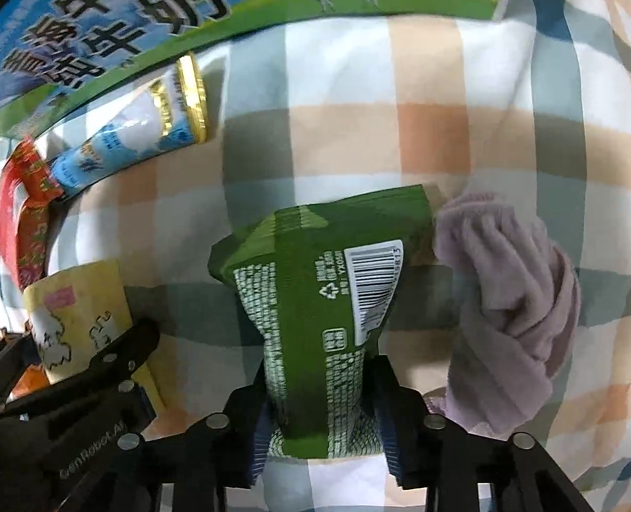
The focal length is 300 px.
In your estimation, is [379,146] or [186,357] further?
[186,357]

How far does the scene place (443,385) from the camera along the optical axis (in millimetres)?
112

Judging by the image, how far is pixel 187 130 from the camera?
0.114 m

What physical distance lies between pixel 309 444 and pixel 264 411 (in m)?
0.026

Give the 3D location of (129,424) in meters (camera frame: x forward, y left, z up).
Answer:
(0.079, 0.066, -0.057)

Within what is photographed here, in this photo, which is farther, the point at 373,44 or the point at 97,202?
the point at 97,202

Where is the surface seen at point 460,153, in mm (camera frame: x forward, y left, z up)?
(98, -53, 39)

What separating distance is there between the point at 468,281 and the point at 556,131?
0.257ft

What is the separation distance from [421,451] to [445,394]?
5.2cm

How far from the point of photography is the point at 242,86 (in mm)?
111

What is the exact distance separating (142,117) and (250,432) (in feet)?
0.437

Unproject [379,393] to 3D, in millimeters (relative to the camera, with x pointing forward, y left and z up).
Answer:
(89, -21, -44)

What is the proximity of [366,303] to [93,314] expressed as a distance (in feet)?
0.387

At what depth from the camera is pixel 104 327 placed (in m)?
0.113

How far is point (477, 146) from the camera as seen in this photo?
0.097 meters

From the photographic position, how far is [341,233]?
0.305 feet

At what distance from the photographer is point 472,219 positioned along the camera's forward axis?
95mm

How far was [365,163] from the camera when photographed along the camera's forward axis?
0.349 feet

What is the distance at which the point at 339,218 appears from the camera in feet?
0.328

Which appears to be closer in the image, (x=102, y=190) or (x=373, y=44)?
(x=373, y=44)

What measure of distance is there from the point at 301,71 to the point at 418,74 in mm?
46
